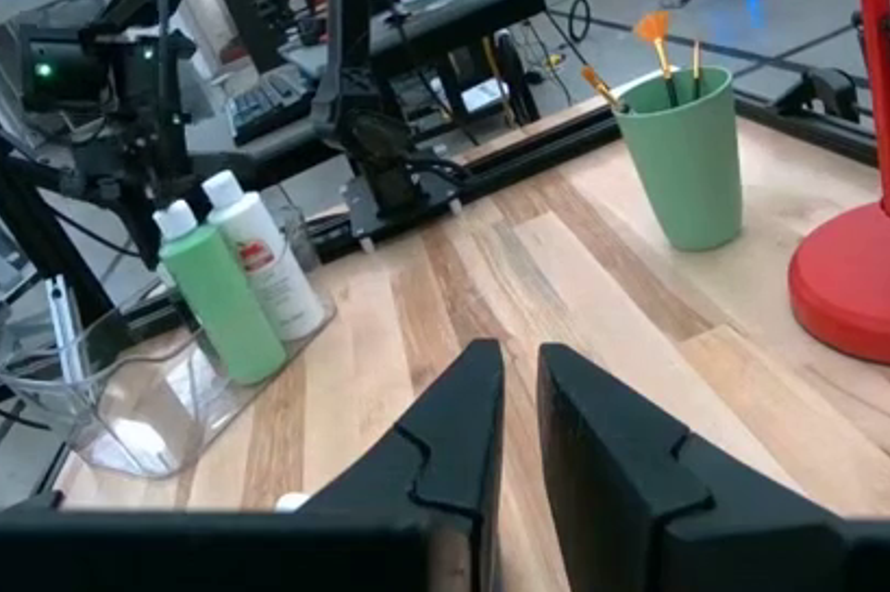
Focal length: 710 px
If a hook dragged the larger green bottle at column 196, row 255 horizontally until it lined up with the picture's centre, would it move left or right?
right

If you cut the photo in half but wanted to keep the white-capped bottle at column 292, row 307, which half would you keep, right or left?
left

